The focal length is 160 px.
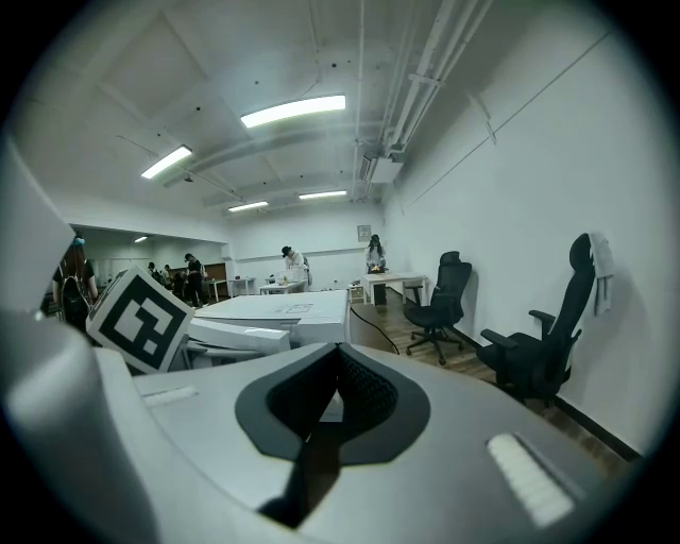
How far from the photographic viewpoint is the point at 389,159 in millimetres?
2524

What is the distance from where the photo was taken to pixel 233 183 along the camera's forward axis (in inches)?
142.67

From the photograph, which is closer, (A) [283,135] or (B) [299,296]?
(B) [299,296]

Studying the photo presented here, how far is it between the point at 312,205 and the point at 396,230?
9.654 feet

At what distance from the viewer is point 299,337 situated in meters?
0.269

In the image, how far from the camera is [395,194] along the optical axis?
12.271 feet

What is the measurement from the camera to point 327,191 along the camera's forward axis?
379.0 centimetres

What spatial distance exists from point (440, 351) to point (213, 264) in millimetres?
7243

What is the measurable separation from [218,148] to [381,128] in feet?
10.247

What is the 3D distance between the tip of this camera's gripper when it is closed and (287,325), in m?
0.225

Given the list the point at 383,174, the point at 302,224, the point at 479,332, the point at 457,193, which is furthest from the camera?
the point at 302,224

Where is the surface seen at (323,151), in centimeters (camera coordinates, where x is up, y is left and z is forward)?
(245.4, 35.8, 295.4)

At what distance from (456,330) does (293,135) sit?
13.377 feet

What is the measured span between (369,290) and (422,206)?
1739mm

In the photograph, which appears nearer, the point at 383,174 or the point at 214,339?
the point at 214,339

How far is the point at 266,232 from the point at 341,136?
413.7 cm

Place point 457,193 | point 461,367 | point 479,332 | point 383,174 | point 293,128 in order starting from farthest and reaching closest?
point 383,174
point 293,128
point 457,193
point 479,332
point 461,367

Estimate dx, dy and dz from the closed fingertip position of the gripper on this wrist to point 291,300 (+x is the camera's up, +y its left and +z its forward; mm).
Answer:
(-44, 139, 356)

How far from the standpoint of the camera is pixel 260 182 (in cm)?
385.2

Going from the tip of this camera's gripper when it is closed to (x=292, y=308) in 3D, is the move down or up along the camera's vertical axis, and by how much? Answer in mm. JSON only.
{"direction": "down", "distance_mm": 45}

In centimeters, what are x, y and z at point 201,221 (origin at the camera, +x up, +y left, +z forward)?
(147.7, 445.7, 410.0)

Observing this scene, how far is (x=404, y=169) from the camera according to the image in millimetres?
3018

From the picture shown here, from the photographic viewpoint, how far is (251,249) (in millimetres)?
5432

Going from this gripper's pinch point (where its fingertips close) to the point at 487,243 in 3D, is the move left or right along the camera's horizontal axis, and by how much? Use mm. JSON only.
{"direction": "right", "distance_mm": 1463}

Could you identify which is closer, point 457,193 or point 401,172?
point 457,193

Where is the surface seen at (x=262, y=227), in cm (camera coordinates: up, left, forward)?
(142.2, 277.5, 534.8)

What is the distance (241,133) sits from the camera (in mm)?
2130
